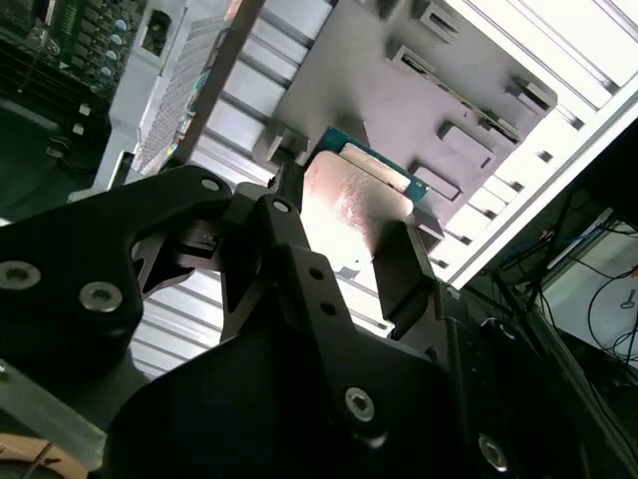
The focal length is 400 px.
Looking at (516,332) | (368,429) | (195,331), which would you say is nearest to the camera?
(368,429)

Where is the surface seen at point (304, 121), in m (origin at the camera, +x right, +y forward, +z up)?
(-0.012, 0.373, 0.109)

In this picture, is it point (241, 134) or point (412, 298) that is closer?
point (412, 298)

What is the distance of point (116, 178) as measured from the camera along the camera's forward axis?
0.245m

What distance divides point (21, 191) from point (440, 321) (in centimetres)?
30.7

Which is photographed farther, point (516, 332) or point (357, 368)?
point (516, 332)

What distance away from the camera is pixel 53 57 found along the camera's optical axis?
33.1 cm

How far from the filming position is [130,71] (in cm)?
19.6

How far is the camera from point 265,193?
0.415 ft

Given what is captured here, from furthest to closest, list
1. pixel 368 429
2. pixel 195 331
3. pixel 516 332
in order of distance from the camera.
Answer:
pixel 195 331
pixel 516 332
pixel 368 429

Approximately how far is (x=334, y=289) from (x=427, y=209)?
14.02 inches

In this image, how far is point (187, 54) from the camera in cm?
23.1

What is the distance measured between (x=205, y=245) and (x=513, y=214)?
0.406m

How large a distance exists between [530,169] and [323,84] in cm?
23.0

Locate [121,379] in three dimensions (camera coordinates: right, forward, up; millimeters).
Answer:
(-32, 65, -24)

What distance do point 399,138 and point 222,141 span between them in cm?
17.2

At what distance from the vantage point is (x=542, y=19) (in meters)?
0.331

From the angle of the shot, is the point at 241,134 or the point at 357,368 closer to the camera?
the point at 357,368

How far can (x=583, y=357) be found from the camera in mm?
1683

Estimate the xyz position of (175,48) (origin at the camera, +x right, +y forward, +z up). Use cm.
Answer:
(-7.1, 19.7, 9.5)

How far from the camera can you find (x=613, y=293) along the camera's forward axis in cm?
138.8

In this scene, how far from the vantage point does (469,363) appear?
8.8 cm

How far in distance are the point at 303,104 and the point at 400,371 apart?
1.054 ft
